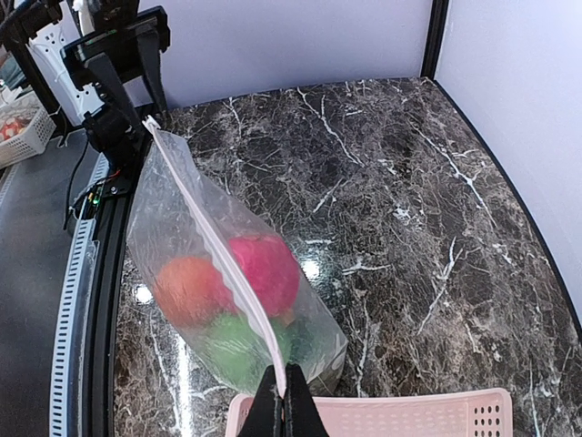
How far do you reckon the spot at pixel (396,299) is from the spot at pixel (178,401)?
[A] 553 millimeters [B] 320 millimeters [C] 955 millimeters [D] 186 millimeters
[B]
Let me check the distance from the spot at pixel (293,74) to the spot at pixel (424,231).
[A] 497 millimeters [B] 284 millimeters [C] 162 millimeters
[A]
What's the camera depth reading for the spot at pixel (424,231)?
[A] 447 millimeters [B] 216 millimeters [C] 928 millimeters [D] 1925 millimeters
[A]
How far away does the spot at pixel (396,299) sit from the point where this was shot?
[A] 838 millimeters [B] 394 millimeters
[B]
Measure the straight-line distance from the spot at pixel (371,256) to the spot at pixel (439,191).
[A] 103 millimeters [B] 318 millimeters [C] 181 millimeters
[C]
So which is further, the spot at pixel (316,119) or the spot at pixel (439,191)?
[A] the spot at pixel (316,119) [B] the spot at pixel (439,191)
[A]
Quick one: the spot at pixel (178,401) nearer the lens than the spot at pixel (371,256)?
[A] No [B] Yes
[B]
Can you tell how far the spot at pixel (293,74) is from the camera?
[A] 83 millimeters [B] 711 millimeters [C] 347 millimeters [D] 170 millimeters
[B]
